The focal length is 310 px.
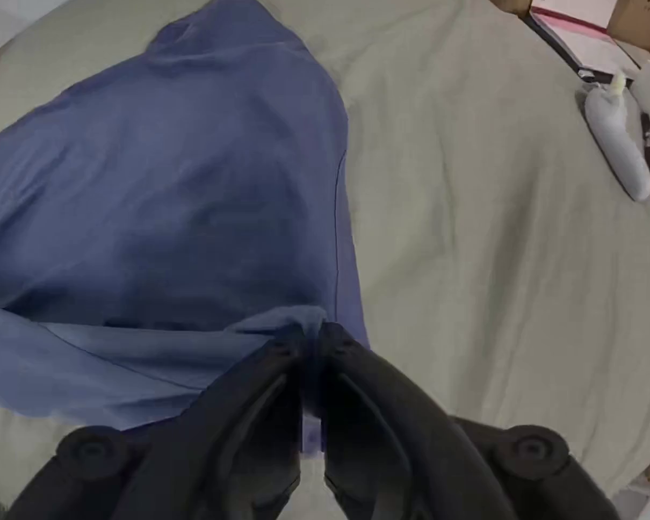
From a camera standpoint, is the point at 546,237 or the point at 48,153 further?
the point at 48,153

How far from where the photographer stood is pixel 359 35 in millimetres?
272

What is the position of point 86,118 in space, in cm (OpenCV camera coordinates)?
(-25.4, -13.7, 23.1)

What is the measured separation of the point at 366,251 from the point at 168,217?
0.143m

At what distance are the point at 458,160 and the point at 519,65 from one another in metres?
0.191

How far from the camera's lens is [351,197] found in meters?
0.212

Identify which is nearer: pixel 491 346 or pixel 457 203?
pixel 491 346

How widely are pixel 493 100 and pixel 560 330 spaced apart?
215mm

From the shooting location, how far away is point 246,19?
26.0cm

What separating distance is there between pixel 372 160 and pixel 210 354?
17.5 centimetres

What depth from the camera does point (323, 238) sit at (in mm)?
184

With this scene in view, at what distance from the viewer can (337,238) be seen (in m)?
0.191

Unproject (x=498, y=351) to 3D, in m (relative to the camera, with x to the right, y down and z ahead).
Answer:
(0.112, 0.064, 0.177)

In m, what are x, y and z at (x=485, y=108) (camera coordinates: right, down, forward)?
(0.154, -0.134, 0.236)

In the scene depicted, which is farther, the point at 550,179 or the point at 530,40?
the point at 530,40

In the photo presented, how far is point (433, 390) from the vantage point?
6.78 inches

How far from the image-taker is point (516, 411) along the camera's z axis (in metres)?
0.163

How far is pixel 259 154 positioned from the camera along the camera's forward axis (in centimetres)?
20.5

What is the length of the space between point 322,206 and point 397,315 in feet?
0.275

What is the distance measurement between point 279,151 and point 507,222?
176 mm

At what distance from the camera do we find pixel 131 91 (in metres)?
0.237

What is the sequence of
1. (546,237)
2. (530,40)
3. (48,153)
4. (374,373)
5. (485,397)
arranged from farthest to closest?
1. (530,40)
2. (48,153)
3. (546,237)
4. (485,397)
5. (374,373)

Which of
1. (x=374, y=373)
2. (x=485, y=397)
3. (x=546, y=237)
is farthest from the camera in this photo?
(x=546, y=237)
